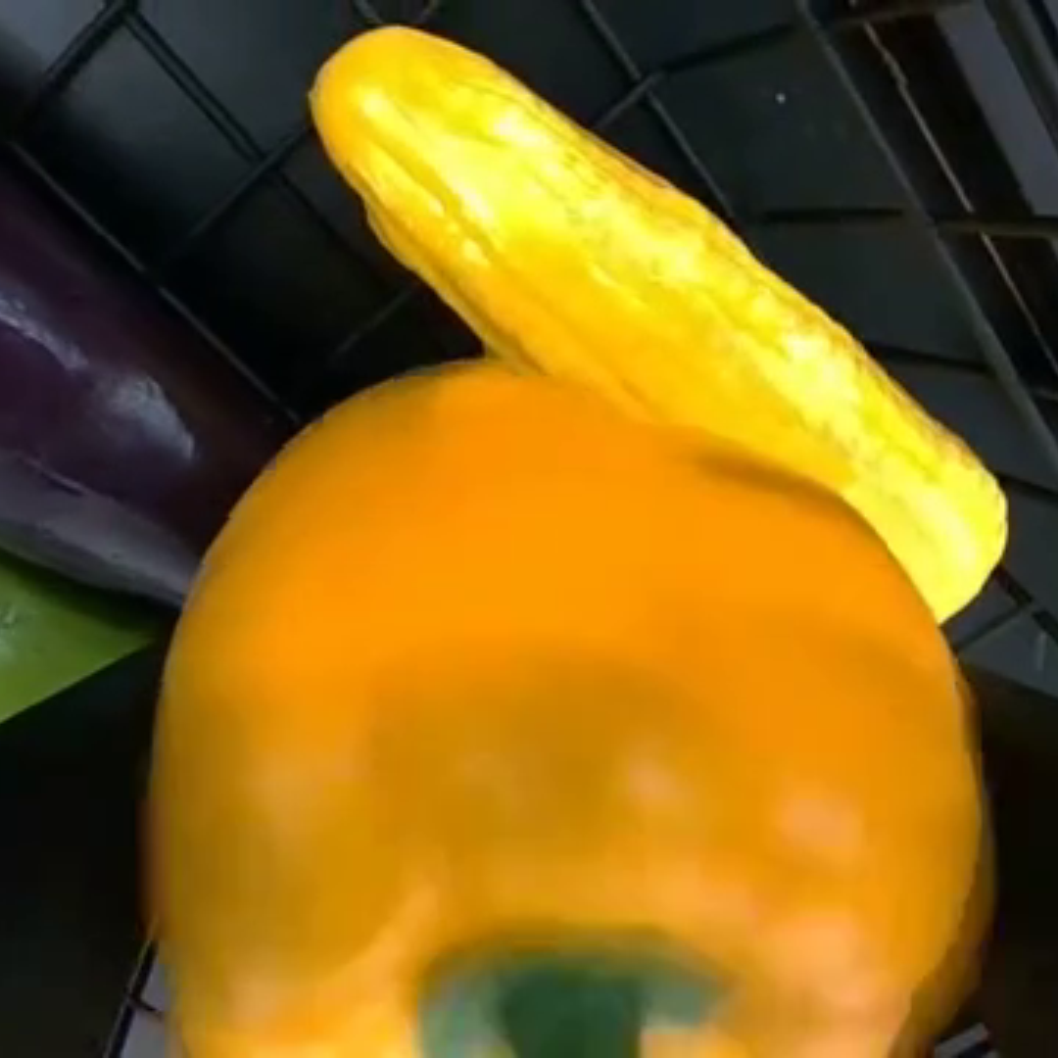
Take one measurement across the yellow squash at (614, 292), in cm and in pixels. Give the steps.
Real size ≈ 11.9 cm
Edge pixels: (315, 88), (1000, 555)
Size in the image = √((1000 − 315)² + (555 − 88)²) = 829 px
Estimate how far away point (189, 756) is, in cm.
7.6
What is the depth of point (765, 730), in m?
0.069
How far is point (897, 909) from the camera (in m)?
0.068
